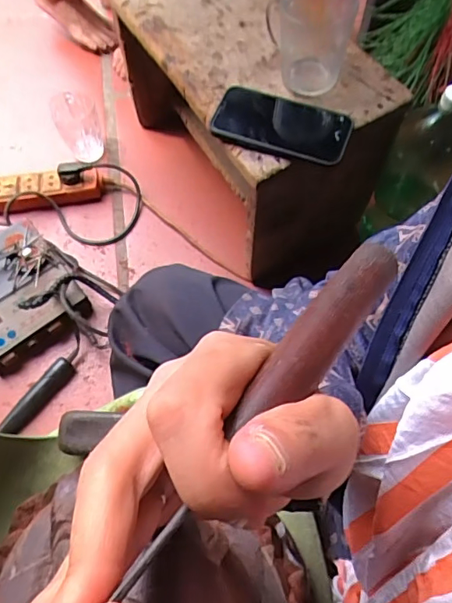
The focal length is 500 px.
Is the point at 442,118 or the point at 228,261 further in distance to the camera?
the point at 228,261

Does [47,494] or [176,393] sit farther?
[47,494]

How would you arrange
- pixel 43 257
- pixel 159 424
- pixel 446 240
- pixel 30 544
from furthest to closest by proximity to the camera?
1. pixel 43 257
2. pixel 30 544
3. pixel 446 240
4. pixel 159 424

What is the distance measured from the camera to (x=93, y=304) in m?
0.807

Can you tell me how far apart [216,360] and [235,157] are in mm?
470

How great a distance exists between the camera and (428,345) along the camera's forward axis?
0.265 metres

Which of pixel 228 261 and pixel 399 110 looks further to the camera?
pixel 228 261

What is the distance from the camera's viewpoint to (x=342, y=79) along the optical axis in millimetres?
608

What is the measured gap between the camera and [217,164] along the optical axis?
0.837m

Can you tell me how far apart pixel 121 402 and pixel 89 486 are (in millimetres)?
398

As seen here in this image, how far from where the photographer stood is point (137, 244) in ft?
2.789

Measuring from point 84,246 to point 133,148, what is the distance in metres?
0.205

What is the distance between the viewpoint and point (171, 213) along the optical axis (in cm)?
86.1

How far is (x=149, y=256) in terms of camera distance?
2.769 feet

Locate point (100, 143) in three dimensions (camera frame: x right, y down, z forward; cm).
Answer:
(-21.9, -27.6, 86.8)

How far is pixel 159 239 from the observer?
2.803ft

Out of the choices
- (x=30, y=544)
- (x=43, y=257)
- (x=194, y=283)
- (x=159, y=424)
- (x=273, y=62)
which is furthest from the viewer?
(x=43, y=257)

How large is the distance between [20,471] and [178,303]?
0.728 feet

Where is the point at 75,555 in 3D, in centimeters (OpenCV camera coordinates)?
(-3.6, 6.0, 12.2)

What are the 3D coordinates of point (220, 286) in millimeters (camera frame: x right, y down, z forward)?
(-7, -17, 572)

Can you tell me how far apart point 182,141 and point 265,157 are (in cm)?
38.1

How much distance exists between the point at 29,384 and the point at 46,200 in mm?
312

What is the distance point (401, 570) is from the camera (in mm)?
308
